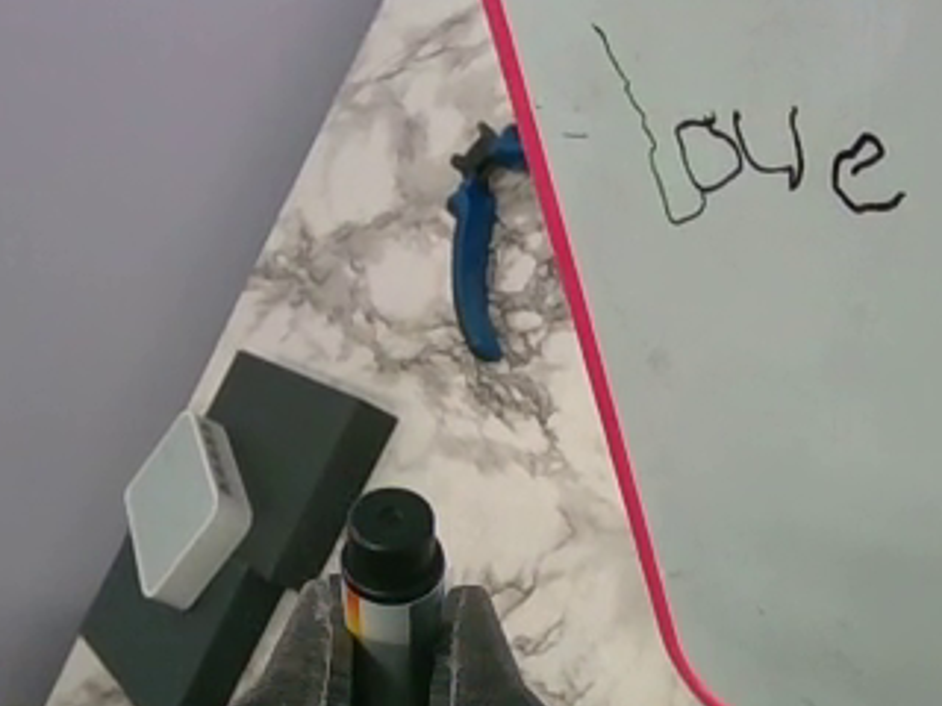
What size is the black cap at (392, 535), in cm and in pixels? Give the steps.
Real span ≈ 1.1 cm
Opposite edges: (392, 489), (392, 601)
Apparent span = 601 - 489 = 112 px
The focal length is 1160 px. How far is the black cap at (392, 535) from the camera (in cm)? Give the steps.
Distance from the camera = focal length · real span / apparent span = 1160 · 1.1 / 112 = 11.4 cm
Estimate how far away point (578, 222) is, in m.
0.284
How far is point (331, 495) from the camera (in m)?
0.569
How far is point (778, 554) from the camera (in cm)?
28.4
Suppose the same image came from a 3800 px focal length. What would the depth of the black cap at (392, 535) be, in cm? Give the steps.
Distance from the camera = focal length · real span / apparent span = 3800 · 1.1 / 112 = 37.3 cm
